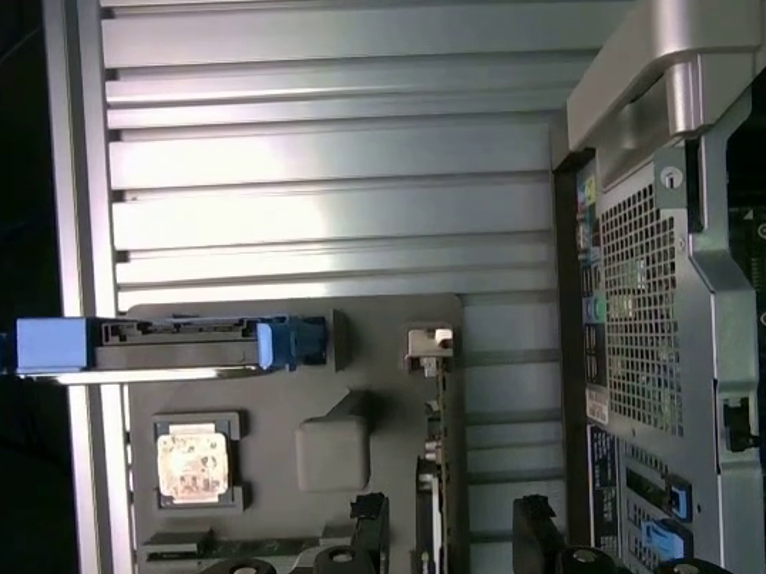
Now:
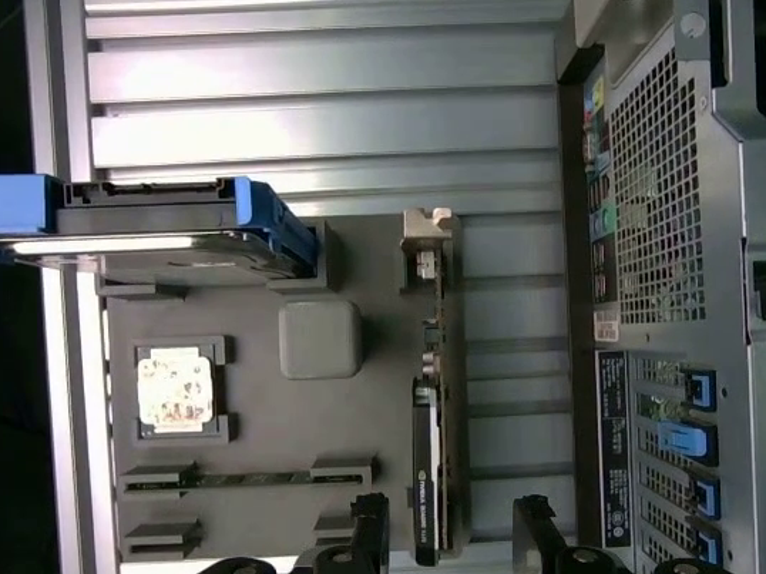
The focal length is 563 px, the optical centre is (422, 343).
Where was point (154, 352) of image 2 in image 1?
[172, 428]
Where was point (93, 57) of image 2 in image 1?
[114, 146]
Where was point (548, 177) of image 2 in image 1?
[544, 257]
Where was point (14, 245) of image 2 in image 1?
[58, 377]
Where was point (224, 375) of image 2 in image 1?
[238, 449]
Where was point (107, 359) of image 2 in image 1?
[127, 431]
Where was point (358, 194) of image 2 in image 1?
[363, 275]
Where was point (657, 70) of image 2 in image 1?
[641, 194]
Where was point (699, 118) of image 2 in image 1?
[678, 256]
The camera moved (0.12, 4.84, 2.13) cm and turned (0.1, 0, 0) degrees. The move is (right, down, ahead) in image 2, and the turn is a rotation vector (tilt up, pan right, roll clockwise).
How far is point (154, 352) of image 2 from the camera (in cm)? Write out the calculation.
Same point in image 1: (172, 428)
Lens distortion: small
With the camera's turn undone = (172, 428) rotated by (-0.1, 0, 0) degrees = (172, 429)
Shift in y = 429 - 352 = 77 px
Pixels from centre = 429 - 343 = 86 px
Depth = (focal length × move down - pixels from centre × move ahead) / shift = (563 × 4.84 - 86 × 2.13) / 77 = (2724.92 - 183.18) / 77 = 2541.74 / 77 = 33.0 cm
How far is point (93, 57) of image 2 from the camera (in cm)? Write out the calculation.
Same point in image 1: (114, 146)
Lens distortion: small
With the camera's turn undone = (114, 146) rotated by (-0.1, 0, 0) degrees = (114, 147)
Shift in y = 147 - 57 = 90 px
Pixels from centre = 147 - 343 = -196 px
Depth = (focal length × move down - pixels from centre × move ahead) / shift = (563 × 4.84 - (-196) × 2.13) / 90 = (2724.92 - (-417.48)) / 90 = 3142.4 / 90 = 34.9 cm
